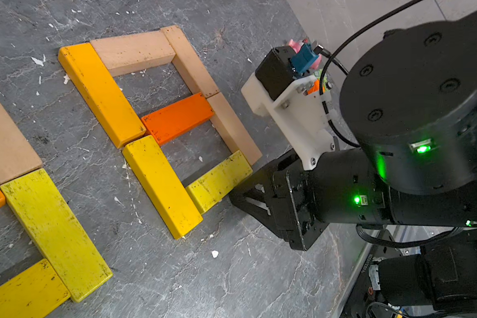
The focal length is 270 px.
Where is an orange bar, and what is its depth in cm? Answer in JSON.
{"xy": [183, 115], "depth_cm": 28.8}
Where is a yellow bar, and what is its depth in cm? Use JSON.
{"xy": [32, 195], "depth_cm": 18.8}
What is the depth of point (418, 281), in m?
0.347
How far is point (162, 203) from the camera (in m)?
0.241
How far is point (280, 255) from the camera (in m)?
0.323
